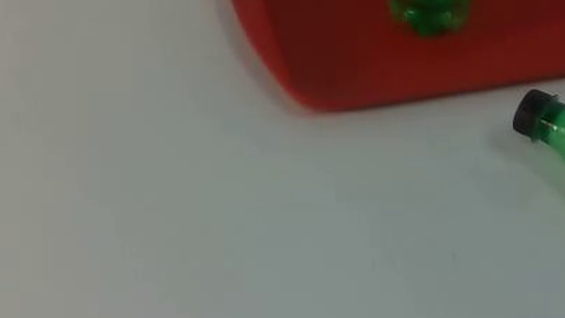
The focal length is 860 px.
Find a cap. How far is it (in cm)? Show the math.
Pixel: (534, 106)
Opposite edges: (519, 133), (543, 93)
Span in pixels = √((543 − 519)² + (133 − 93)²) = 47 px
Actual span ≈ 2.8 cm
Depth = focal length × actual span / span in pixels = 860 × 2.8 / 47 = 51.2 cm
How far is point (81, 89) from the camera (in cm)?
60.1
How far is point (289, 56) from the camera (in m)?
0.609
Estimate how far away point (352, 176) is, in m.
0.550
